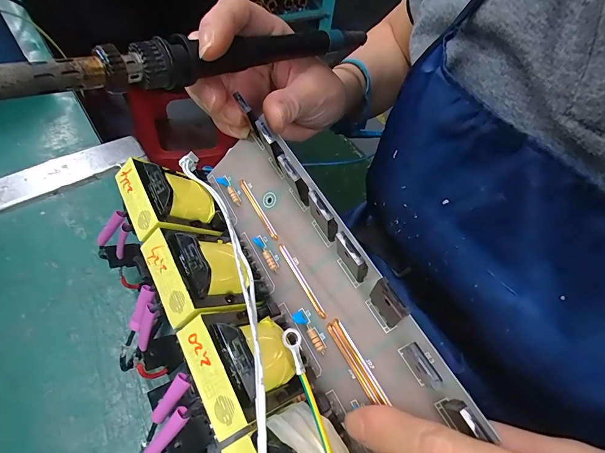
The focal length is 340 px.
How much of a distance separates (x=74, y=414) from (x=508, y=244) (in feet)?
0.823

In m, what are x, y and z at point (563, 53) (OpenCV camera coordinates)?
(0.111, -0.074, 0.155)

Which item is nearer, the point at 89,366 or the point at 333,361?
the point at 333,361

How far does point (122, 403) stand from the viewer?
194 millimetres

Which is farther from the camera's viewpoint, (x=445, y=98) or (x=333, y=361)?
(x=445, y=98)

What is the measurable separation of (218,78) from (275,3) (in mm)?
1707

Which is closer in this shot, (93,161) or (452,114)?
(452,114)

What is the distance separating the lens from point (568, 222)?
152mm

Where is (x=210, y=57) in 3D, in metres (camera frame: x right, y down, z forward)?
(-0.042, -0.077, 0.154)

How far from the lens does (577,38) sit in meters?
0.151

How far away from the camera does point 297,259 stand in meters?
0.174

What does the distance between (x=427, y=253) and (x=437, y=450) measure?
4.81 inches

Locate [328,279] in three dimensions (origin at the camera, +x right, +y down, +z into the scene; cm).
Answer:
(1.2, 2.5, 16.5)

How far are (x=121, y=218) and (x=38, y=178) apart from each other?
0.156 meters

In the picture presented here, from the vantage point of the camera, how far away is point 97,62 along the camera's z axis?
13.6 centimetres

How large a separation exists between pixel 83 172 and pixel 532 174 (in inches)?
12.12

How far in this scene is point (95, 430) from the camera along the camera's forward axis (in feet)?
0.608

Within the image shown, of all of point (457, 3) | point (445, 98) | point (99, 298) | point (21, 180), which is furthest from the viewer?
point (21, 180)

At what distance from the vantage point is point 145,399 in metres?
0.197

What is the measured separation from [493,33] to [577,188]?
8.7 centimetres

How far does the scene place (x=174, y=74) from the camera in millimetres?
154

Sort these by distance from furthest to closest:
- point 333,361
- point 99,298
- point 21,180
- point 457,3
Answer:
point 21,180 → point 99,298 → point 457,3 → point 333,361

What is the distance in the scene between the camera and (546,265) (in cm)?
16.4
